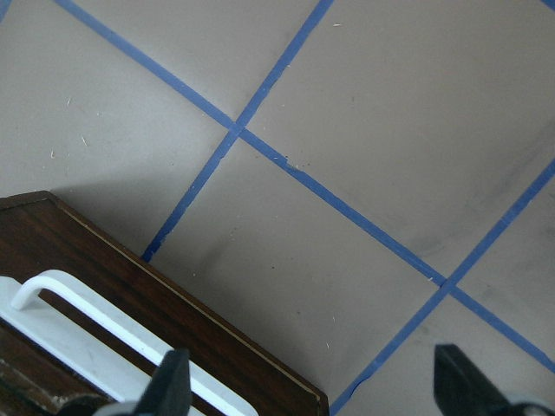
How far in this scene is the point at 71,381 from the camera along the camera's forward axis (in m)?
0.222

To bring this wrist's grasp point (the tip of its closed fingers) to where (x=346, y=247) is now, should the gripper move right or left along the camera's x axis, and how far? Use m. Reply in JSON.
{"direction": "right", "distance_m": 0.049}

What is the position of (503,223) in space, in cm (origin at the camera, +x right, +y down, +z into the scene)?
(19.9, 1.6, 36.0)

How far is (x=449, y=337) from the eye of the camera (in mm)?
383

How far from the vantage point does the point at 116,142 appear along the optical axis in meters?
0.378

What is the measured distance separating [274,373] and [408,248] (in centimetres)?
17.2

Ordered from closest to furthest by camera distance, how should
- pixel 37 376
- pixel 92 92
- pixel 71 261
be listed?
pixel 37 376, pixel 71 261, pixel 92 92

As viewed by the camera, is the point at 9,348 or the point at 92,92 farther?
the point at 92,92

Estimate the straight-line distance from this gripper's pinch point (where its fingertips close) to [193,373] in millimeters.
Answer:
109

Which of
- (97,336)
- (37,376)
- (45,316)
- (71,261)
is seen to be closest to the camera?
(37,376)

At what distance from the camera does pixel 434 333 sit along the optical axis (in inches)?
15.11

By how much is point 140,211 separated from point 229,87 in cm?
14.5

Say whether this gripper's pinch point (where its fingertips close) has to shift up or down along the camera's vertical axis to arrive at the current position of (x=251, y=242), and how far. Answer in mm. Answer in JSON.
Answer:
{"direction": "up", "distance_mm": 25}

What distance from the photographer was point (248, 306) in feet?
1.295

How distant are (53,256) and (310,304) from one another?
0.227 metres

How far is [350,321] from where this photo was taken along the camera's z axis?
15.32 inches

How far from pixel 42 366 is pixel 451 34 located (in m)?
0.378

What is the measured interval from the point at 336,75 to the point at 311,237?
148mm

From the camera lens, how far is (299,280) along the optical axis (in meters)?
0.386

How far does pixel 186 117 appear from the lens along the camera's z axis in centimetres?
36.8

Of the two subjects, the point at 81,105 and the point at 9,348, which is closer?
the point at 9,348

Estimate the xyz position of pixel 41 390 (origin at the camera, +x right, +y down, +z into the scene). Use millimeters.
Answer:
(-126, 97, 207)

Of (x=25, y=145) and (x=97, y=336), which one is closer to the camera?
(x=97, y=336)

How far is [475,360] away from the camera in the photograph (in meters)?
0.385

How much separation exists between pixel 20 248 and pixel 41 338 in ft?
0.322

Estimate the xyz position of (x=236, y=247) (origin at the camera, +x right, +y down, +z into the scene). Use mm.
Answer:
(-45, 40, 386)

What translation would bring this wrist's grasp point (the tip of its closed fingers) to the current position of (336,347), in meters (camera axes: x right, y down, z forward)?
(0.043, 0.080, 0.235)
